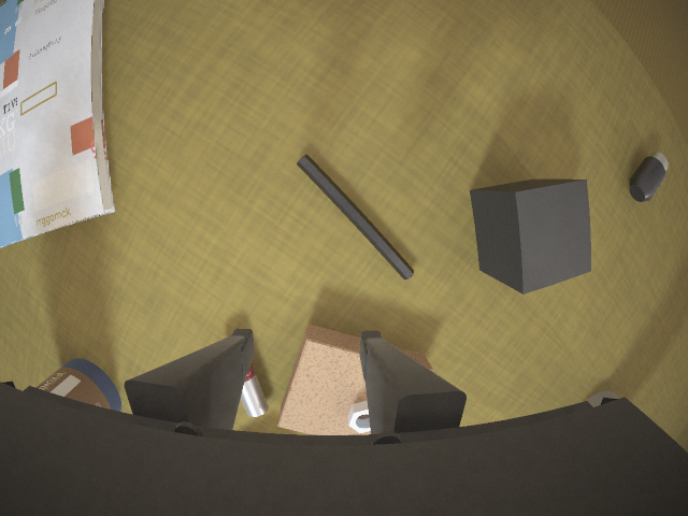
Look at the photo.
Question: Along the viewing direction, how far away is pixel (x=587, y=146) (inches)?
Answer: 7

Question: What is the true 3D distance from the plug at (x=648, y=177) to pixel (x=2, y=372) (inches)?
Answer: 22

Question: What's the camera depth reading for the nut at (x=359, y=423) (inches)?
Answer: 7

